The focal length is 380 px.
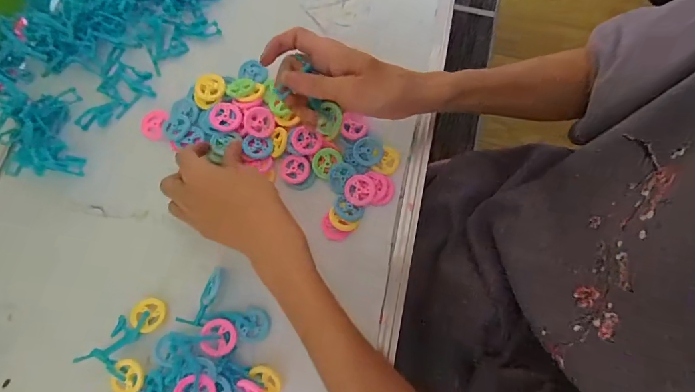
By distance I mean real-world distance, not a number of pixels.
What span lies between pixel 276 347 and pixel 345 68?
0.822 ft

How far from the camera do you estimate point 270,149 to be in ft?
1.22

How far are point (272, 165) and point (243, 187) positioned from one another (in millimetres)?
63

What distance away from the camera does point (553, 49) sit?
1020mm

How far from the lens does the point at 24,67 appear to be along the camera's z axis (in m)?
0.39

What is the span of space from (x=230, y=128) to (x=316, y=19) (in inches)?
6.28

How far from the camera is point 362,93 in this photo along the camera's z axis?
0.992 feet

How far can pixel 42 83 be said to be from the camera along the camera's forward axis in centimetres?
39.8

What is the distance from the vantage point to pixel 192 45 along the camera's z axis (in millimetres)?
414

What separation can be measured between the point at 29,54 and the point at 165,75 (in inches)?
5.27

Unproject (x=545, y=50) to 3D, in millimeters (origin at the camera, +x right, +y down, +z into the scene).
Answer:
(534, -392, 1014)

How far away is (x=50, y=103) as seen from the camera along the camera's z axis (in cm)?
38.2

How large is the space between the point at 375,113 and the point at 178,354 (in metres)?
0.26

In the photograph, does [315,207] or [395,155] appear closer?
[395,155]

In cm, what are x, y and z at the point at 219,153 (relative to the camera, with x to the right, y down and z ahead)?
(-12.5, -4.1, 36.6)

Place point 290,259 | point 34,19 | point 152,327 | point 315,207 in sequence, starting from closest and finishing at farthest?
point 290,259
point 152,327
point 34,19
point 315,207

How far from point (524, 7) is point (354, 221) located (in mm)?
942

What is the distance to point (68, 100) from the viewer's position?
382mm

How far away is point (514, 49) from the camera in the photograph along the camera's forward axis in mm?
991

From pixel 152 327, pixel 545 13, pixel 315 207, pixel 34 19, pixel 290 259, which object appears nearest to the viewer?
pixel 290 259

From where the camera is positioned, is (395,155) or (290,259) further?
(395,155)

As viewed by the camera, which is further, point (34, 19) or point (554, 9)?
point (554, 9)

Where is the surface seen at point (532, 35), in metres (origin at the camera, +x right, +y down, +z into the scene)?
(0.494, -0.427, 1.002)
